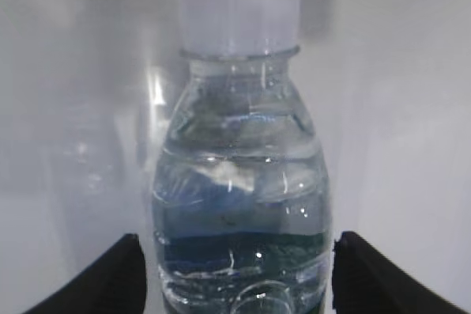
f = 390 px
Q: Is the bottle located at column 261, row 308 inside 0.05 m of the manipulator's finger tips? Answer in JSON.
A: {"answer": true}
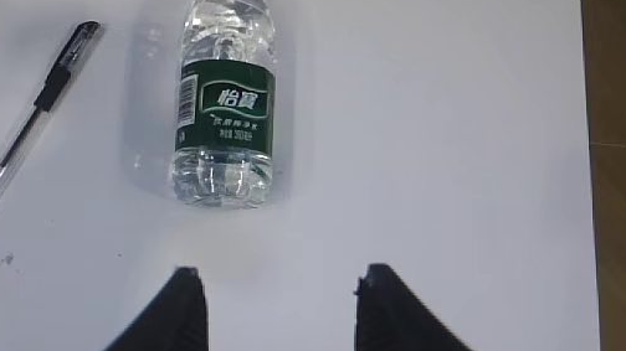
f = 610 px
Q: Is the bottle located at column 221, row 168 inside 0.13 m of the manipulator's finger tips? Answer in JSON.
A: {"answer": false}
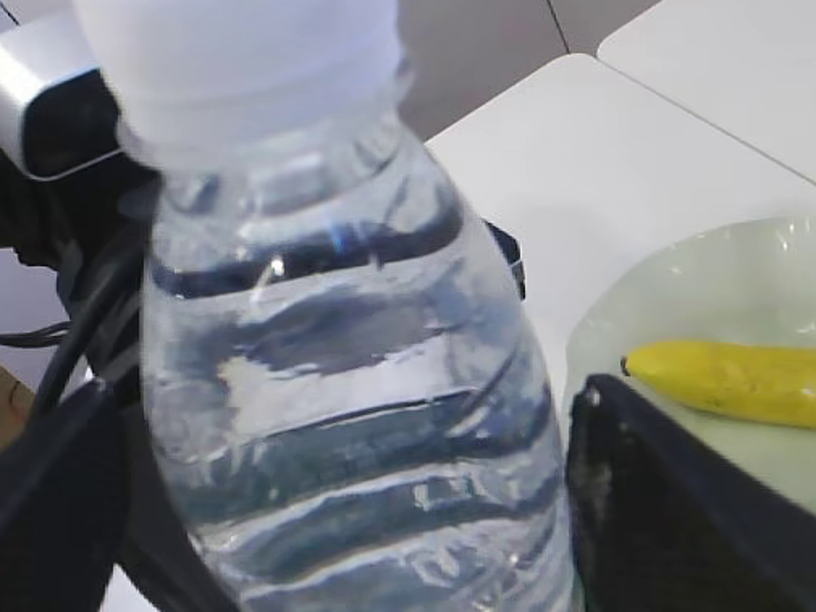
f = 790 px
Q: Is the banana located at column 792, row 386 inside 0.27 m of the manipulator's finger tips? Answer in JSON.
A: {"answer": false}
